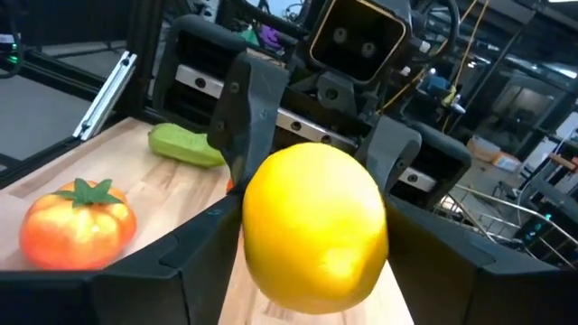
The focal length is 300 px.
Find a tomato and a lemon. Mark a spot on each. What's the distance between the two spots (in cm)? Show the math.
Tomato: pixel (79, 225), depth ≈ 22.5 cm
Lemon: pixel (316, 229), depth ≈ 8.2 cm
Difference across the image ≈ 17.1 cm
Depth difference = 22.5 - 8.2 = 14.3 cm
Straight-line distance = √(difference across the image² + depth difference²) = √(17.1² + 14.3²) = 22.3 cm
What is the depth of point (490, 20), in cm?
418.9
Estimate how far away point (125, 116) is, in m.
0.500
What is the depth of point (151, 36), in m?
0.450
